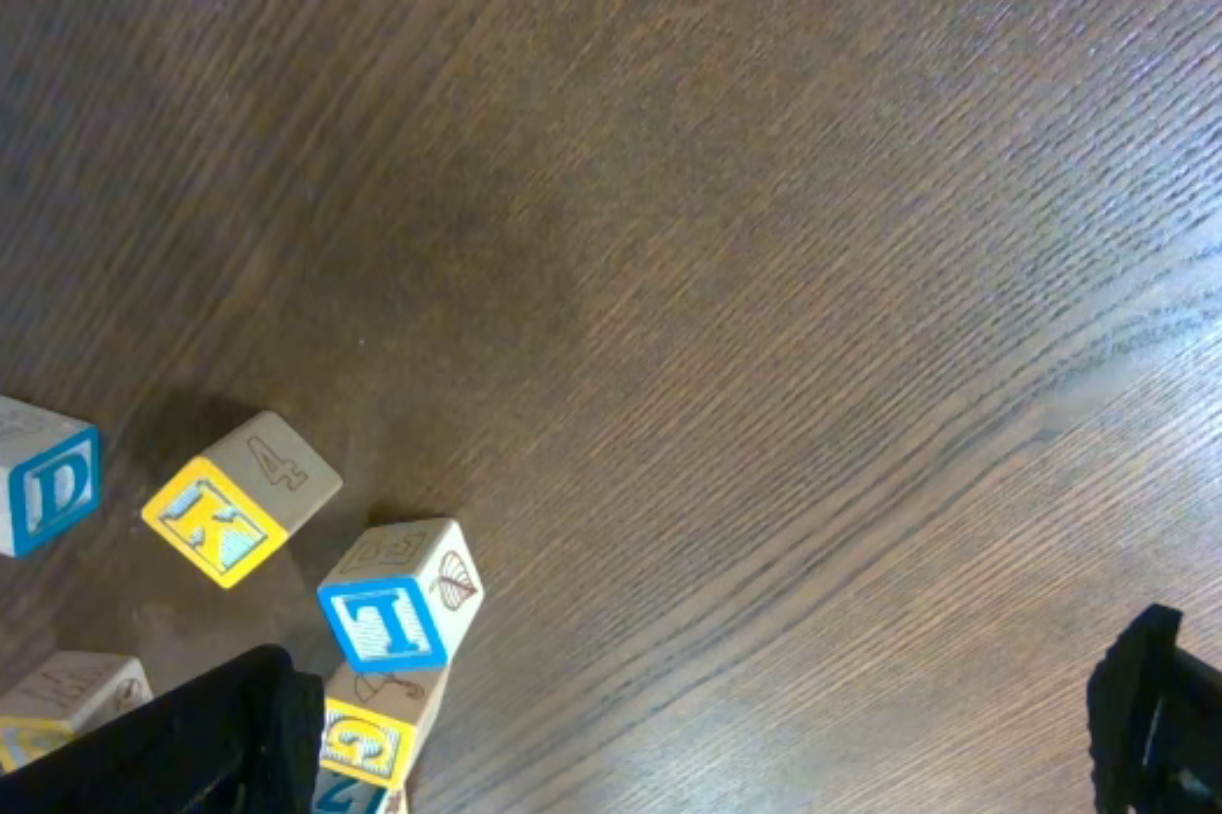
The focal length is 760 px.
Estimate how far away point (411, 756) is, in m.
0.229
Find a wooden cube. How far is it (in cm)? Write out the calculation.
Position in the image: (248, 490)
Edges: (198, 455), (284, 541)
Span in the image = sqrt((284 - 198)^2 + (541 - 455)^2) = 122 px
Real span: about 3.0 cm
Distance from the camera = focal length * real span / span in the image = 760 * 3.0 / 122 = 18.7 cm
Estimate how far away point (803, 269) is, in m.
0.188
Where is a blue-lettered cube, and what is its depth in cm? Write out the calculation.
Position in the image: (404, 591)
Edges: (325, 610), (482, 584)
Span in the image = sqrt((482 - 325)^2 + (610 - 584)^2) = 159 px
Real span: about 4.4 cm
Distance from the camera = focal length * real span / span in the image = 760 * 4.4 / 159 = 21.0 cm
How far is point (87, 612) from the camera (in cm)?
25.7
